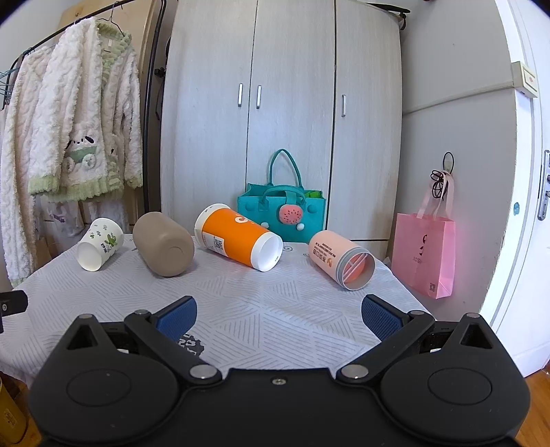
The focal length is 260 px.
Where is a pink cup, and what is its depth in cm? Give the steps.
Position in the image: (340, 260)
Opposite edges: (329, 276), (352, 242)
Apparent size = √((352 - 329)² + (276 - 242)²) = 41 px
True size ≈ 5.8 cm
Distance from the camera = focal length · true size / apparent size = 260 · 5.8 / 41 = 36.8 cm
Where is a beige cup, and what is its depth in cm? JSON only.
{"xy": [163, 244], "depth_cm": 31.6}
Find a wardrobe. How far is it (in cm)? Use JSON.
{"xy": [282, 103], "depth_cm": 92.2}
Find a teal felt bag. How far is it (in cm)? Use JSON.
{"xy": [282, 217], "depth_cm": 83.8}
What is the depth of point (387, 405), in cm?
4.2
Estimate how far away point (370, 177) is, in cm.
108.1
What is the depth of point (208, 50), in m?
0.800
